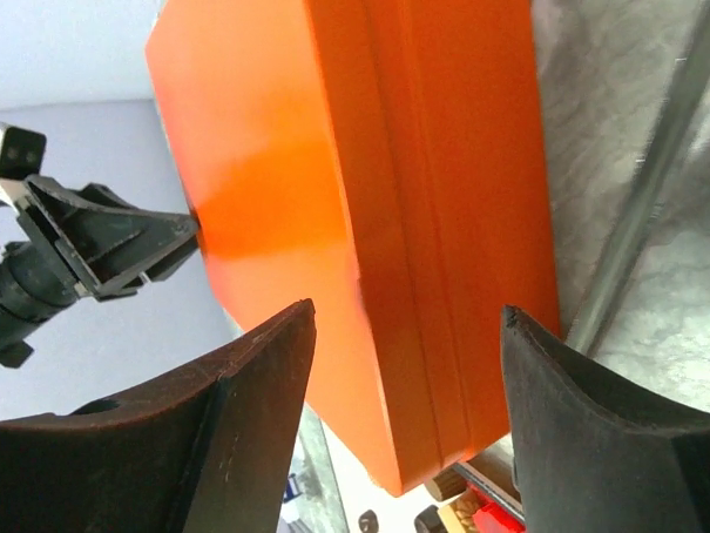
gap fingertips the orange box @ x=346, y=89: 64 millimetres
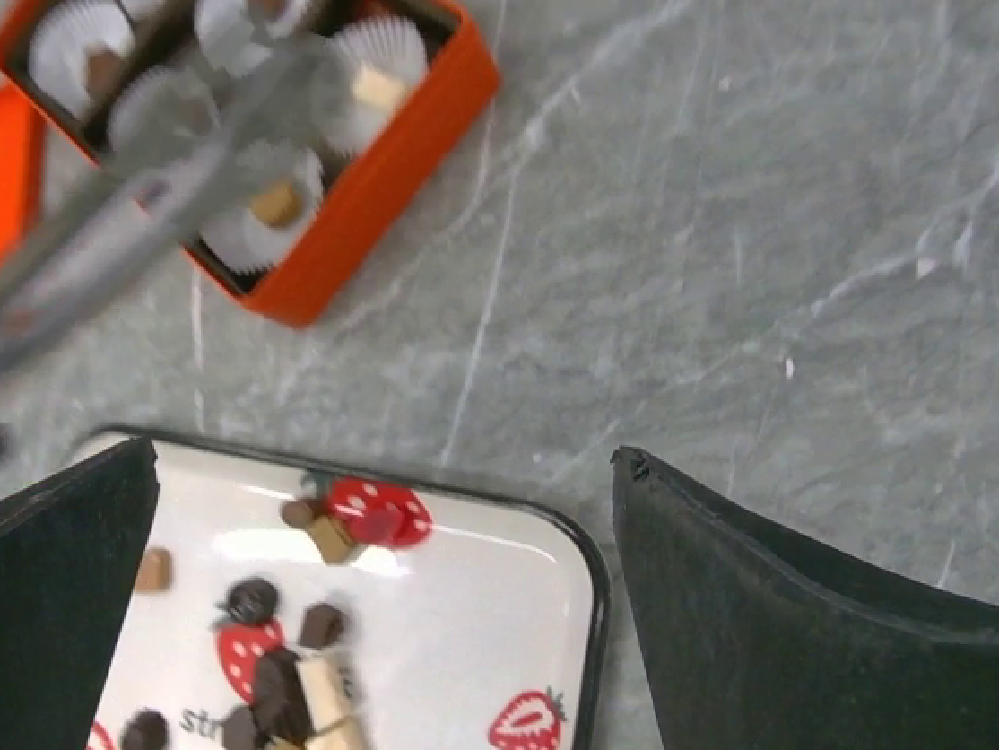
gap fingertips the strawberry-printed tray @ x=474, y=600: 277 millimetres
